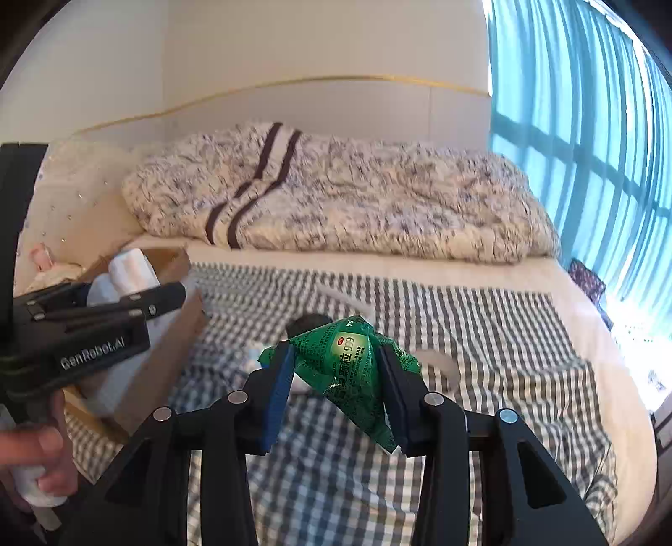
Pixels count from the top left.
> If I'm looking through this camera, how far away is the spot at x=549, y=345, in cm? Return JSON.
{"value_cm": 33.7}
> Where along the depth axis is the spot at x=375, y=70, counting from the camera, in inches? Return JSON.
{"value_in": 38.4}
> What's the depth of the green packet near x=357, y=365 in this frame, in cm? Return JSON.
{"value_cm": 10.8}
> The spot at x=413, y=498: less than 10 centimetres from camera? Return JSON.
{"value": false}
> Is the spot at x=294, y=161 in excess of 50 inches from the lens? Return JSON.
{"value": false}
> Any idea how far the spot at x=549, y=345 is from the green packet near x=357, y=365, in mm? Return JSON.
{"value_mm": 444}
